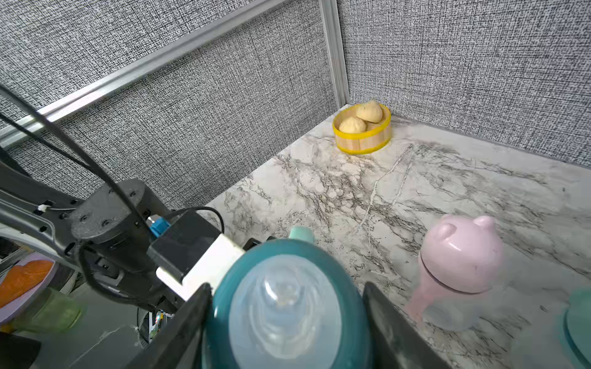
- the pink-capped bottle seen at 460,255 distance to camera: 8 inches
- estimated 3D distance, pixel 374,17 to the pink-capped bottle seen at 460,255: 26 inches
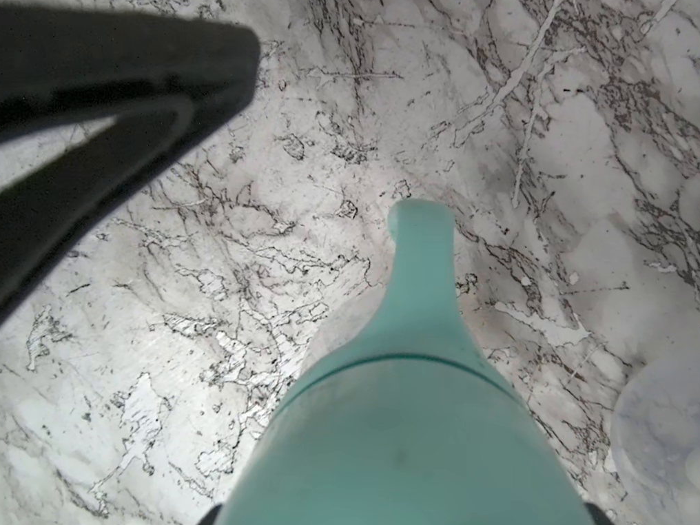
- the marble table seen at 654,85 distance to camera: 8 inches
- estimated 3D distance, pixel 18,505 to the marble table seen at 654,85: 14 inches
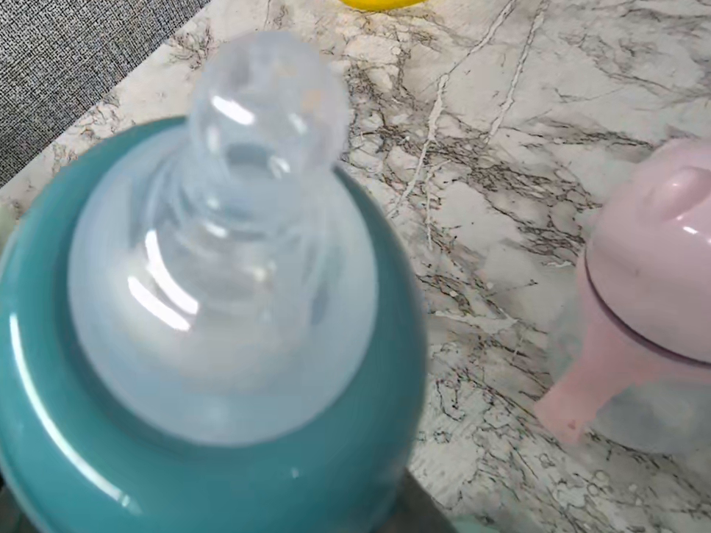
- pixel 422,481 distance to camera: 13 inches
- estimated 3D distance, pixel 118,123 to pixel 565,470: 21 inches
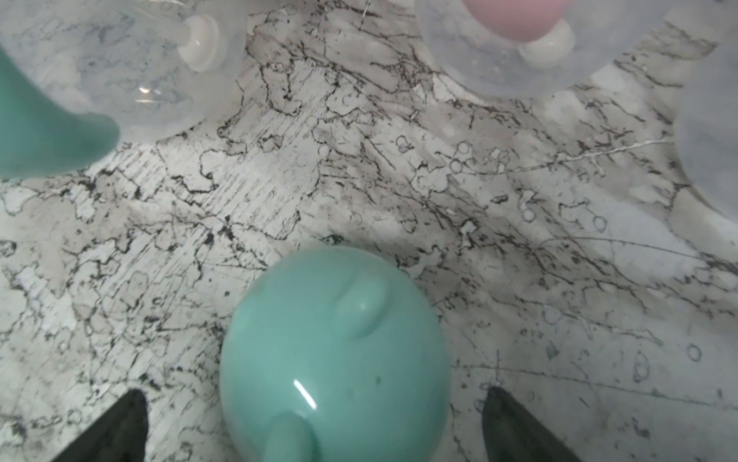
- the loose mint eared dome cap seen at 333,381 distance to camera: 3 inches
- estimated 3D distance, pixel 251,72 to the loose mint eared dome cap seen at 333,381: 5 inches
